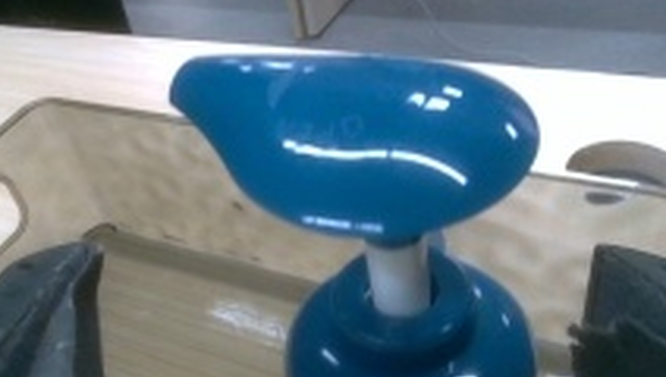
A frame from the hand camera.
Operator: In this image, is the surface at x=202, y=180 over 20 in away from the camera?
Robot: no
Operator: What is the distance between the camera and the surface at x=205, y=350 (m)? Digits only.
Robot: 0.273
